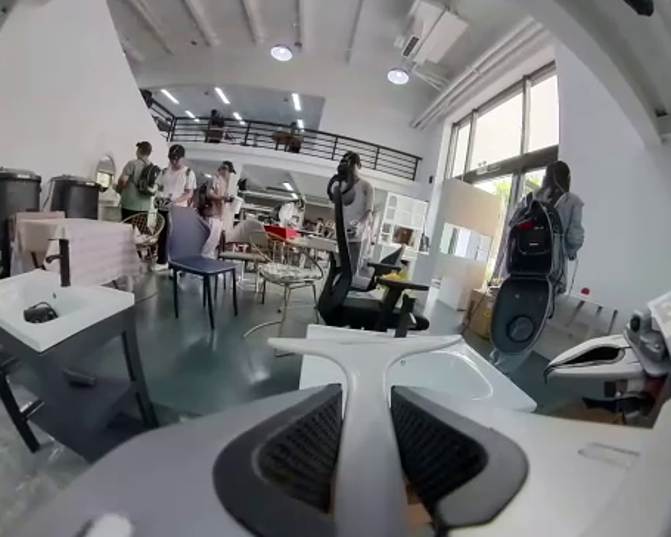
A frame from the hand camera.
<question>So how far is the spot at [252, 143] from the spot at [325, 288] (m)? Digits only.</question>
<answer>6.98</answer>
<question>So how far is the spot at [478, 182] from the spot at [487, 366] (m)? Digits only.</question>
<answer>4.61</answer>
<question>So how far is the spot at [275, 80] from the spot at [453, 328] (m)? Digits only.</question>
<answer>7.60</answer>
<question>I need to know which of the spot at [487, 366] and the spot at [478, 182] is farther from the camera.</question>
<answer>spot at [478, 182]</answer>
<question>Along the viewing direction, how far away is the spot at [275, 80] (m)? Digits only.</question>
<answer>5.38</answer>
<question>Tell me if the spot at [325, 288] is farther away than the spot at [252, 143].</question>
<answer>no</answer>
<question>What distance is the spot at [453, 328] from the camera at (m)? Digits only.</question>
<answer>2.41</answer>
